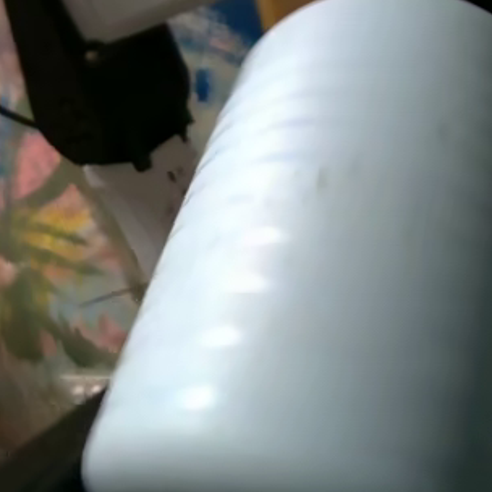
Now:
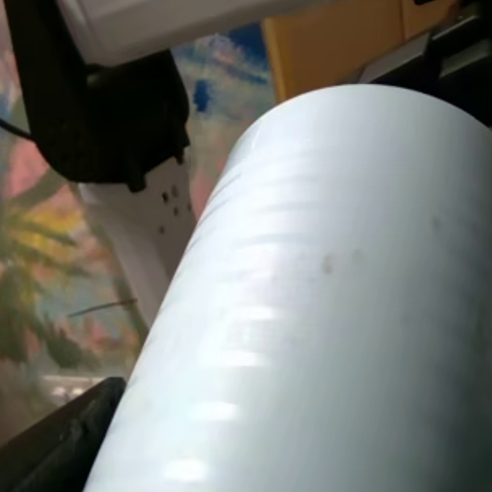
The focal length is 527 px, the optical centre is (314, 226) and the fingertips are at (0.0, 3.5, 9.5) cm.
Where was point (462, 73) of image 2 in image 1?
out of view
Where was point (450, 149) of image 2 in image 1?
[462, 48]
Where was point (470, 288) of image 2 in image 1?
[484, 195]
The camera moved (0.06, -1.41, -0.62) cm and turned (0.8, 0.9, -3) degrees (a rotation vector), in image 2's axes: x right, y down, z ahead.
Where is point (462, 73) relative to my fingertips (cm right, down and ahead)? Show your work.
In image 1: out of view, so can't triangulate
Depth by eye ≈ 14.8 cm
Right of the camera = (x - centre x) × depth / focal length = (462 - 314) × 14.8 / 527 = 4.2 cm
Down from the camera = (y - centre y) × depth / focal length = (73 - 226) × 14.8 / 527 = -4.3 cm
From the fingertips = (right, down, depth) - fingertips = (4.2, -4.3, 14.8) - (0.0, 3.5, 9.5) = (4.2, -7.8, 5.3) cm
Between the fingers? no
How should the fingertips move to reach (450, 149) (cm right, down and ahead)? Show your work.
In image 1: (462, 48)
Lens distortion: small
Without the rotation = (462, 48) rotated by (-0.8, -0.9, 3) degrees = (461, 65)
Parallax in y = 65 - 149 = -84 px
Pixels from centre = 65 - 226 = -161 px
Depth = (focal length × move down - pixels from centre × move ahead) / parallax = (527 × (-1.41) - (-161) × (-0.62)) / (-84) = (-743.07 - 99.82) / (-84) = -842.89 / (-84) = 10.0 cm
Right of the camera = (x - centre x) × depth / focal length = (450 - 314) × 10.0 / 527 = 2.6 cm
Down from the camera = (y - centre y) × depth / focal length = (149 - 226) × 10.0 / 527 = -1.5 cm
From the fingertips = (right, down, depth) - fingertips = (2.6, -1.5, 10.0) - (0.0, 3.5, 9.5) = (2.6, -5.0, 0.5) cm
Between the fingers? no
